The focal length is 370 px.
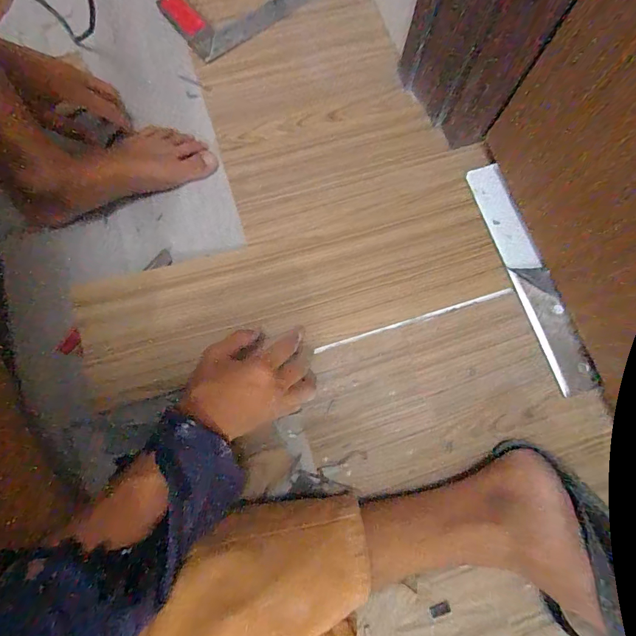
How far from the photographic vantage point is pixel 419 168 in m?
0.534

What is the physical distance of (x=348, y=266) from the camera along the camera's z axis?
49.3 cm

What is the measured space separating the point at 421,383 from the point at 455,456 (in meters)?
0.094

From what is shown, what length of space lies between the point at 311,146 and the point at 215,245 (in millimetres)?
205

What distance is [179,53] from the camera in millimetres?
561

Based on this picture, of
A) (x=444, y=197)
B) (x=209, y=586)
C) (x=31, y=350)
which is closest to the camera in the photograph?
(x=209, y=586)

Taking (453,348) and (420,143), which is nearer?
(453,348)

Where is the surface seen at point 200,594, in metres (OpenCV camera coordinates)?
(-0.102, 0.241, 0.320)

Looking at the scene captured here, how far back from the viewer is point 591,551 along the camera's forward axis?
1.150 feet

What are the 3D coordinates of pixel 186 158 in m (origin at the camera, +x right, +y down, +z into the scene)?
(-0.179, -0.218, 0.503)

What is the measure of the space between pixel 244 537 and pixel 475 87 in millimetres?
617

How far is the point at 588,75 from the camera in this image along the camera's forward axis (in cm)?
42.4

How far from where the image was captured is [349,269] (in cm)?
49.2

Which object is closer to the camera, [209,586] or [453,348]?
[209,586]

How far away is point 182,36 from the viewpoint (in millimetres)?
573

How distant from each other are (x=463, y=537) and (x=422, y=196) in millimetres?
422

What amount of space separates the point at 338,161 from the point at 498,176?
22.5 cm

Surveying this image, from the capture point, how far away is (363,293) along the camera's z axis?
1.591 ft

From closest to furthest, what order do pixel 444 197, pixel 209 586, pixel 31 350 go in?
pixel 209 586, pixel 31 350, pixel 444 197

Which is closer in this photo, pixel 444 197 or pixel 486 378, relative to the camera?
pixel 486 378

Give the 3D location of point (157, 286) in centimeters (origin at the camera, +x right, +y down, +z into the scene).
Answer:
(-20.5, -4.0, 47.2)

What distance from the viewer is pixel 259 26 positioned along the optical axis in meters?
0.599

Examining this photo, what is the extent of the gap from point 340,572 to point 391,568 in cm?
5.4
